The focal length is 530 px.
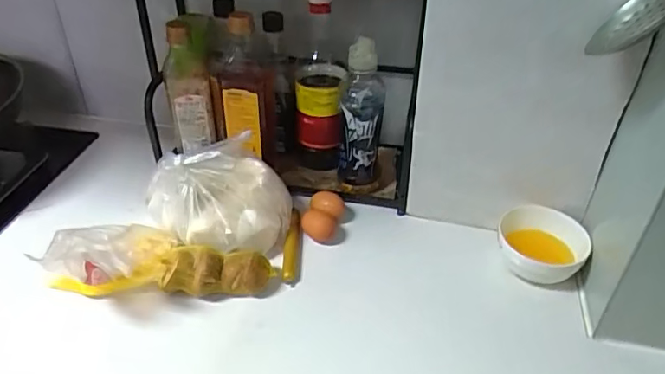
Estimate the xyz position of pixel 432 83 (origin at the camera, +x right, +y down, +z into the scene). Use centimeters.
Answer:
(12.6, -13.0, 67.2)

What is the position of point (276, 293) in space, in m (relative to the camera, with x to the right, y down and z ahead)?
(-0.072, 0.137, 0.690)

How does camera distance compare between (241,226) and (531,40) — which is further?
(241,226)

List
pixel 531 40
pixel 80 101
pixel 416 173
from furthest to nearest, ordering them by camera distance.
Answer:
1. pixel 80 101
2. pixel 416 173
3. pixel 531 40

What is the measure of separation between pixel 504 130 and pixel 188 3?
1.690 ft

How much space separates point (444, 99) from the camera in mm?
682

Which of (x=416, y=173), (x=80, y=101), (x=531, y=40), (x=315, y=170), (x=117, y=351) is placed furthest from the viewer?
(x=80, y=101)

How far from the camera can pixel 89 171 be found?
871mm

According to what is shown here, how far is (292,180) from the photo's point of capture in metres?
0.867

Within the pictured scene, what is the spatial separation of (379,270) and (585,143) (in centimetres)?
31.1

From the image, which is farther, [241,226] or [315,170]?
[315,170]

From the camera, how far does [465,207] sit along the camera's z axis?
30.71 inches

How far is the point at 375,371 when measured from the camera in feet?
2.116

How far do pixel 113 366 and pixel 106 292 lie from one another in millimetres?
93

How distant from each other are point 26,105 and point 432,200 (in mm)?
739

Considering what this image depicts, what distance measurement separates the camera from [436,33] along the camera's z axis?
626 millimetres

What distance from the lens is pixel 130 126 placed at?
999 millimetres

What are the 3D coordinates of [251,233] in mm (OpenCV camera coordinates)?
(-105, 60, 695)

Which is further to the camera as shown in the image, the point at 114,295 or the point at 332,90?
the point at 332,90

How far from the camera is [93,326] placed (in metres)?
0.673

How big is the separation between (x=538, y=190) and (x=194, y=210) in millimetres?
471

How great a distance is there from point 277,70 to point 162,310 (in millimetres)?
421

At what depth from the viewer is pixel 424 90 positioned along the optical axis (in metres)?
0.683
